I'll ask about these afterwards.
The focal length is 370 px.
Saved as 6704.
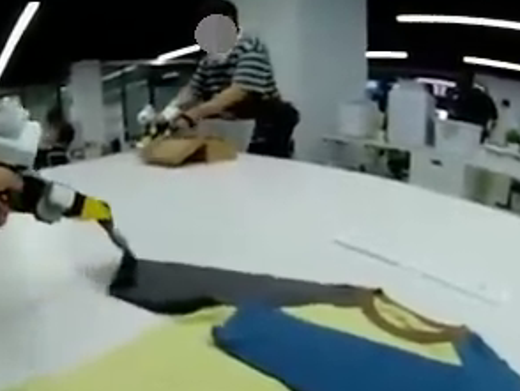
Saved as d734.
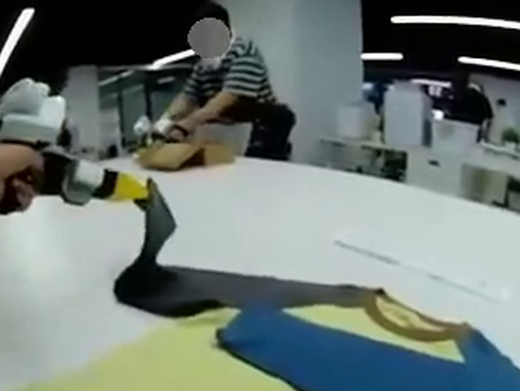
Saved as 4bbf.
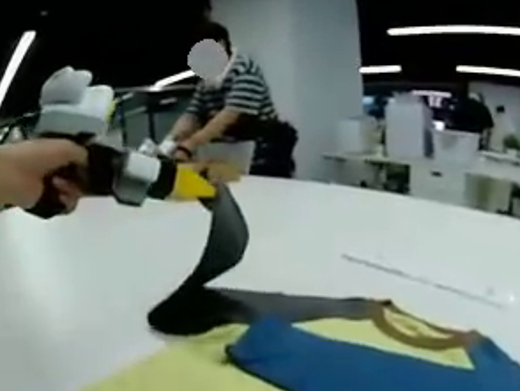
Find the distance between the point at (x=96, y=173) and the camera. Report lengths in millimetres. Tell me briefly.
Estimated at 310 mm.

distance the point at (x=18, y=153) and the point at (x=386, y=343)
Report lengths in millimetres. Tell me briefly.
Approximately 389 mm.

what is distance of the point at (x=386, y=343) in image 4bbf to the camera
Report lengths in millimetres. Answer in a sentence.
I'd say 345 mm.

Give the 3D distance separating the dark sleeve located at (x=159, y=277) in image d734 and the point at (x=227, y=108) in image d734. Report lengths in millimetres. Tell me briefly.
Looks like 1326 mm.

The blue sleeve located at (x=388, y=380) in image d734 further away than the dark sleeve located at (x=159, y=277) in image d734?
No.

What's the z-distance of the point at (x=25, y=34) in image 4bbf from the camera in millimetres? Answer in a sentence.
It's 3439 mm away.

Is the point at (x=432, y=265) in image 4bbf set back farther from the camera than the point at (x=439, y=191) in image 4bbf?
No.

